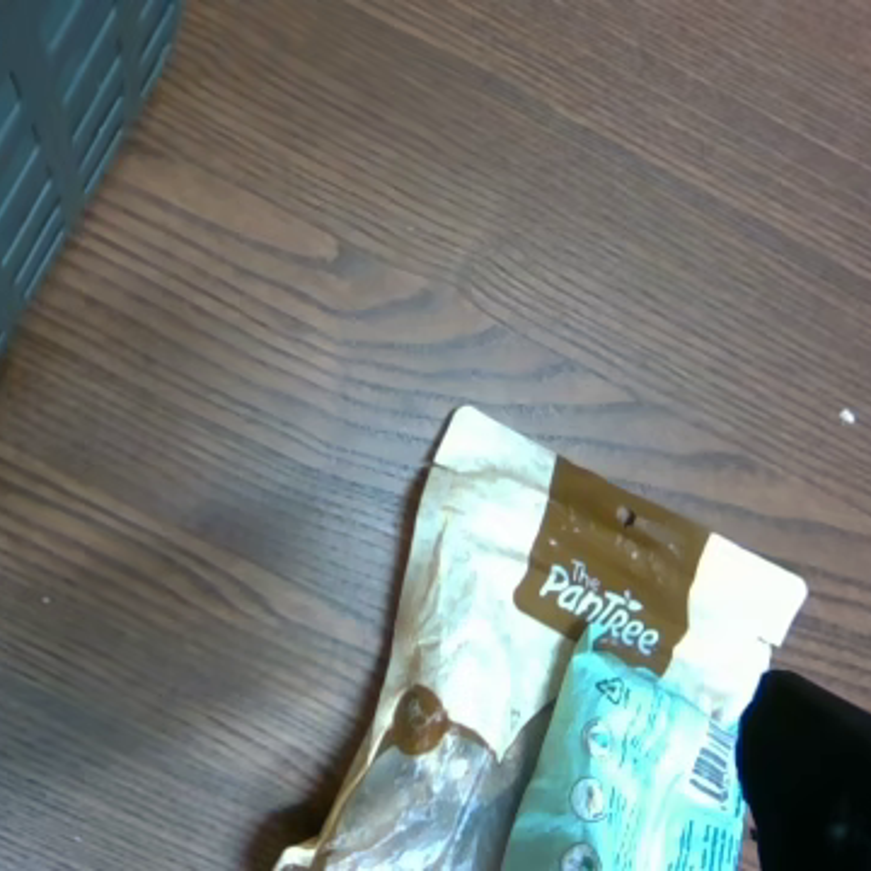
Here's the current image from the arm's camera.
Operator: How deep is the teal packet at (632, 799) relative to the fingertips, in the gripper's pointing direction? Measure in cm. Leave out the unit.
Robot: 10.3
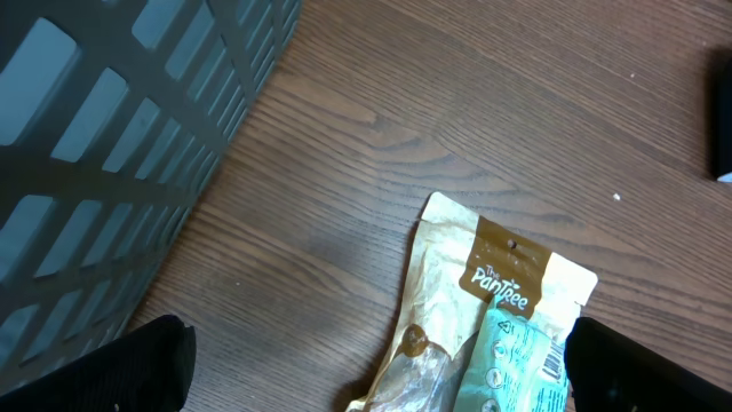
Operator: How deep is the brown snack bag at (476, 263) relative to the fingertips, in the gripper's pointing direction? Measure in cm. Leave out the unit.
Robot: 16.3
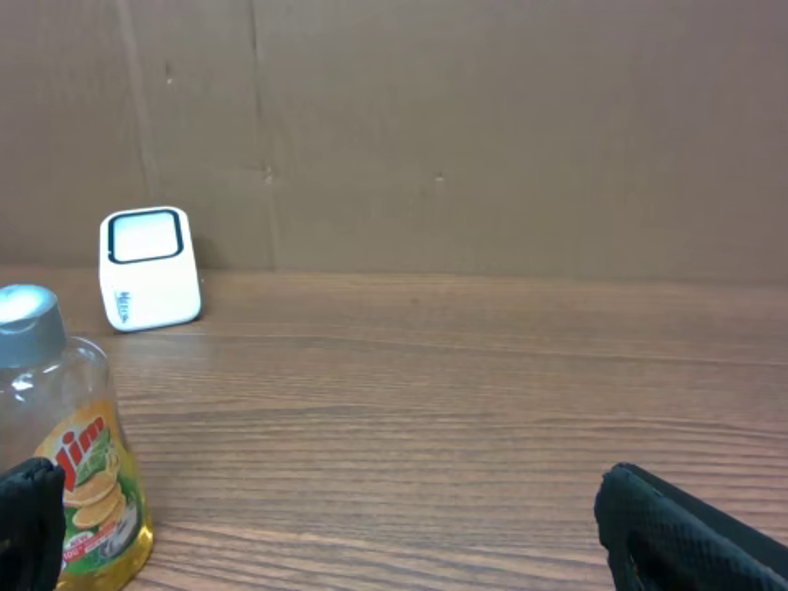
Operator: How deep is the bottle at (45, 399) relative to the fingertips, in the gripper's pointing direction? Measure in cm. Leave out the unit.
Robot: 11.4
